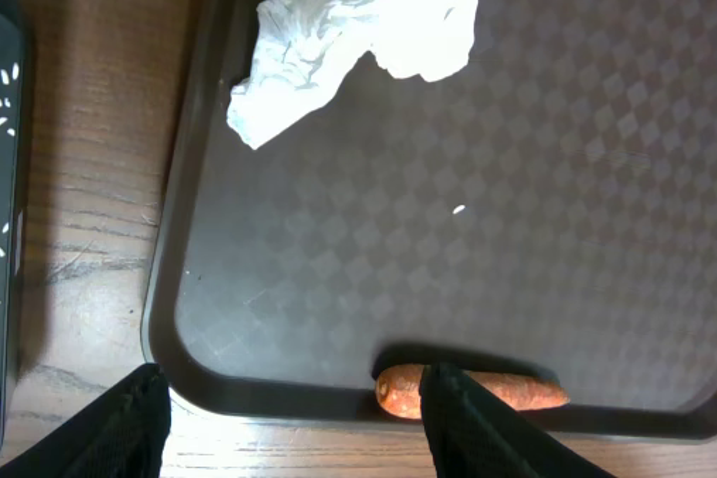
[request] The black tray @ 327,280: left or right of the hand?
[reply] right
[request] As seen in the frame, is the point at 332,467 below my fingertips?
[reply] yes
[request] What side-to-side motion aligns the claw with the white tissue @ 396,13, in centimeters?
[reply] 4.1 cm right
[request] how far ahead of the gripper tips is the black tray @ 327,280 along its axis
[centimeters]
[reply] 12.3 cm
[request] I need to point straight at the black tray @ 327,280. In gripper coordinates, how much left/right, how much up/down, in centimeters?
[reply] 1.8 cm right / 5.4 cm down
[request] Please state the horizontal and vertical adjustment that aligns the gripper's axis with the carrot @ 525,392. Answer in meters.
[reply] 0.131 m right / 0.124 m down
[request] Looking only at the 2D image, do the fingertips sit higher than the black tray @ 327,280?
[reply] no
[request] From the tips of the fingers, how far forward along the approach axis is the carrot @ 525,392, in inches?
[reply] 4.6 in
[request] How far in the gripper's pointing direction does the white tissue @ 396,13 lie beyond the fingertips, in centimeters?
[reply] 12.3 cm
